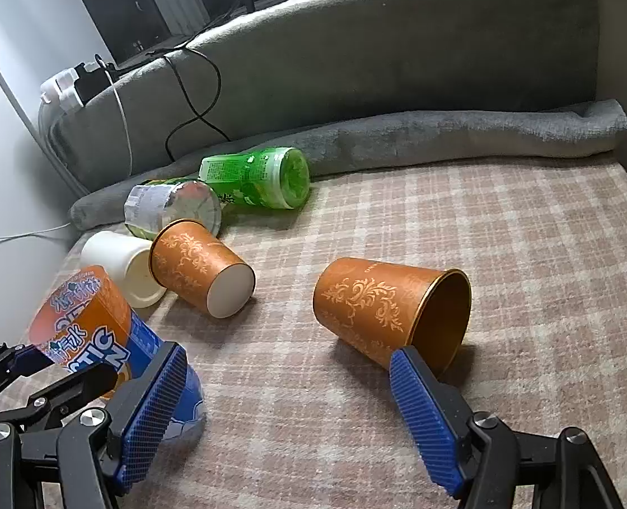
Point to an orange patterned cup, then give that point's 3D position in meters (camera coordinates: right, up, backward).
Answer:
[389,307], at (0.039, -0.027, -0.171)

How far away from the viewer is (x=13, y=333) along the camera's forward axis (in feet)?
1.338

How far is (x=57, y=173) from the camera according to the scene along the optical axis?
1.709ft

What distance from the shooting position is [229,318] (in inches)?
11.25

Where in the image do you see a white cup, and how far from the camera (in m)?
[127, 264], 0.288 m

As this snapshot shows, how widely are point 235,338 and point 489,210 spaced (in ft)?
0.808

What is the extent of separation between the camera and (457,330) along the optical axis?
203 millimetres

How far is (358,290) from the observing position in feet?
0.633

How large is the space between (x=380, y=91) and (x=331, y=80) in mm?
56

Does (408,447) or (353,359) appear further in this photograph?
(353,359)

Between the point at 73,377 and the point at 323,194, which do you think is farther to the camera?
the point at 323,194

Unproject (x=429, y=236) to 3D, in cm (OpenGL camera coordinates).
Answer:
(9.9, 1.6, -28.2)

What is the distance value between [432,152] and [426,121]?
3.3 cm

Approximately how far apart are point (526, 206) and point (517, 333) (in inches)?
5.20

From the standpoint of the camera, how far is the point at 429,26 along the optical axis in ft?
0.921

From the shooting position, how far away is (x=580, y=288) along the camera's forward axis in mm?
197

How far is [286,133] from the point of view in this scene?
1.320 ft

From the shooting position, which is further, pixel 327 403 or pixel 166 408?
pixel 327 403

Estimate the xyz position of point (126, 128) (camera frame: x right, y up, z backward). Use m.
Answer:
(-0.264, 0.184, -0.419)
